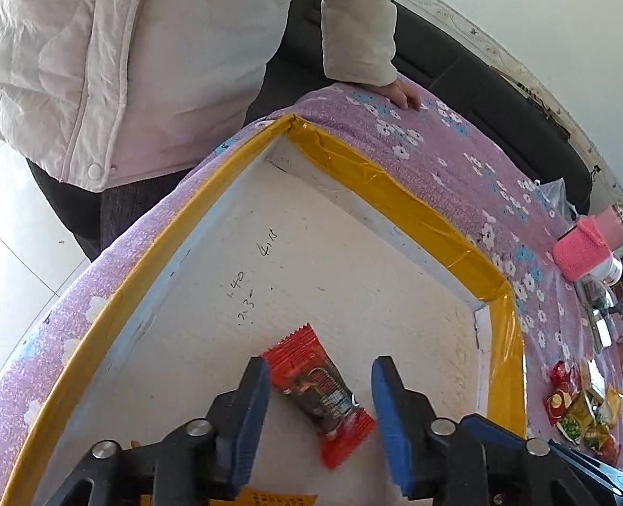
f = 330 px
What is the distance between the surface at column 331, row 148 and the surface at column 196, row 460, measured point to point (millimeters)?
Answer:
190
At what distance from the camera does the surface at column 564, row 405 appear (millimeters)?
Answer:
236
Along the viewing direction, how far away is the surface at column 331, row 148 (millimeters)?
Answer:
207
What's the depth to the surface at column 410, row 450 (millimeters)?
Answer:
68
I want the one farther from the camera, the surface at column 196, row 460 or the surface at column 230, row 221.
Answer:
surface at column 230, row 221
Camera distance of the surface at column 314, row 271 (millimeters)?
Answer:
190
